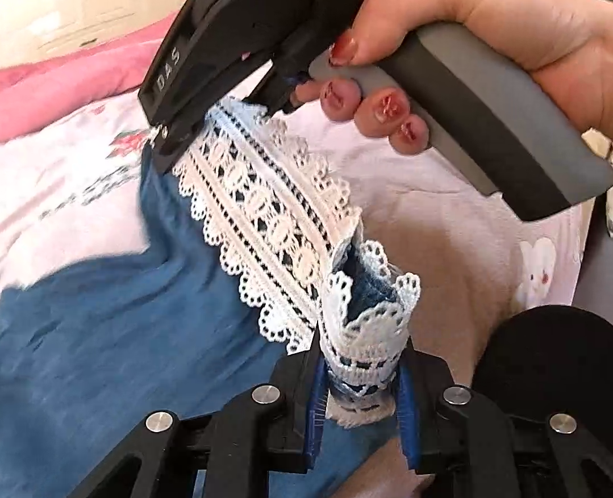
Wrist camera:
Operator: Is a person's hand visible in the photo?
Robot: Yes, a person's hand is visible at the top right.
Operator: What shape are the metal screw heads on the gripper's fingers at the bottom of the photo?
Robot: The screw heads are round.
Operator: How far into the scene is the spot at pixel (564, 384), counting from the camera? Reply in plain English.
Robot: The camera is 146 mm from the spot at pixel (564, 384).
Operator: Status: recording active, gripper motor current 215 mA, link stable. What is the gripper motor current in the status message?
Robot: 215 mA
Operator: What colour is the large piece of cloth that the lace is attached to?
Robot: The cloth is blue.
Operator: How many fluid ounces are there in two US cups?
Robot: There are 16 US fluid ounces in two US cups.
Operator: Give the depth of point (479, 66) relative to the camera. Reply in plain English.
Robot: Approximately 102 mm.
